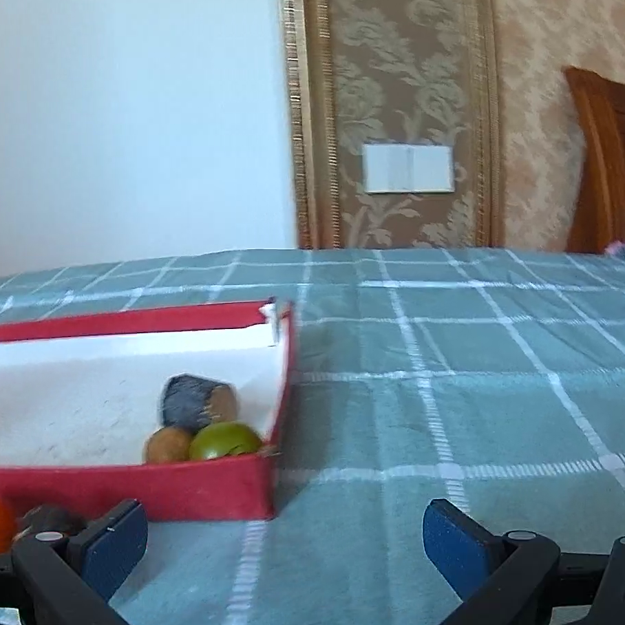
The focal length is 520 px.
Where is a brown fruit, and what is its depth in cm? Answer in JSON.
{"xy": [171, 442], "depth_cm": 23.4}
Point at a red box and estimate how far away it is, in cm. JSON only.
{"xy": [78, 383], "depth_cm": 34.2}
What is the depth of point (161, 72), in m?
0.790
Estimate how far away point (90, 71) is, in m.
0.761
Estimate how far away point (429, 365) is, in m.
0.345
